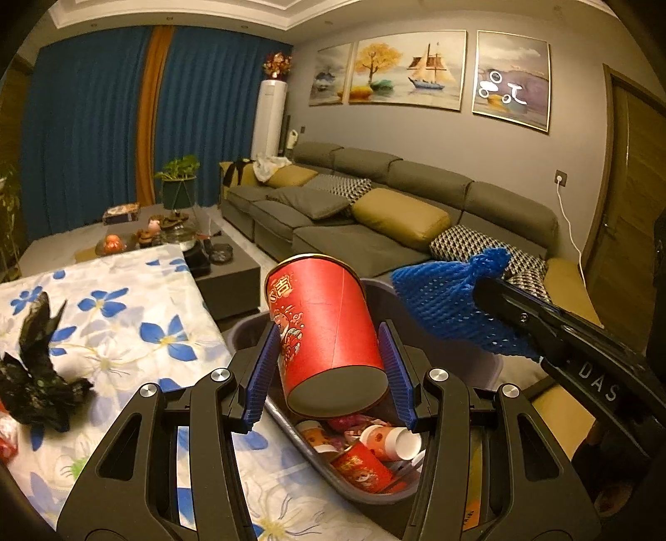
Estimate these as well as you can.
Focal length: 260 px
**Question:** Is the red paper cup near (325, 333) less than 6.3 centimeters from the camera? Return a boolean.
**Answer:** False

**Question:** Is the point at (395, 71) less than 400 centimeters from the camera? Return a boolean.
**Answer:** True

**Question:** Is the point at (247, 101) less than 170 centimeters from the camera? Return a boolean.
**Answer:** False

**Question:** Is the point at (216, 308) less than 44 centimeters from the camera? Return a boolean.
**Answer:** False

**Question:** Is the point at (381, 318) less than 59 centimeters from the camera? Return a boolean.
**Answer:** True

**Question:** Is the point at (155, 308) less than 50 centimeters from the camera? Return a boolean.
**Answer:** True

